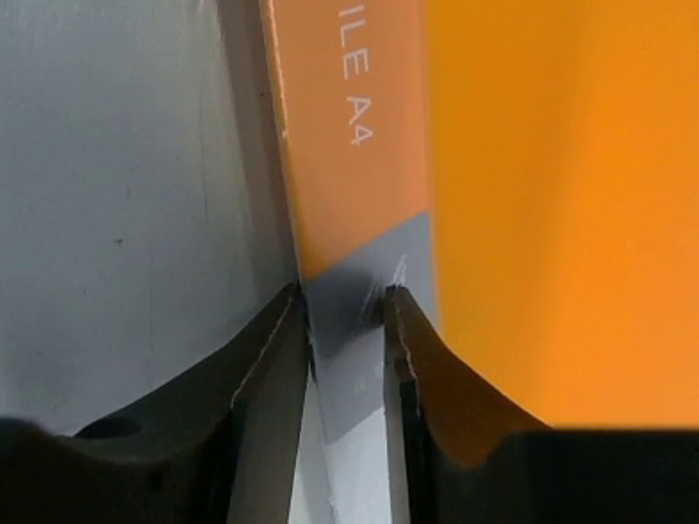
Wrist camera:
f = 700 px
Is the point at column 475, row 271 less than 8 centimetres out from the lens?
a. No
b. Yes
a.
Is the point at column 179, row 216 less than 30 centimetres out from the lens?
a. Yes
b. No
a.
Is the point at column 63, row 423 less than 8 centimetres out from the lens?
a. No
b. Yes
a.
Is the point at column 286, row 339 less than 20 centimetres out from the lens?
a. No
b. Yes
b.
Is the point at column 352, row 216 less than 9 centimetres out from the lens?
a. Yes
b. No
b.
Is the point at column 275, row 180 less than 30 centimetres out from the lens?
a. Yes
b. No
a.
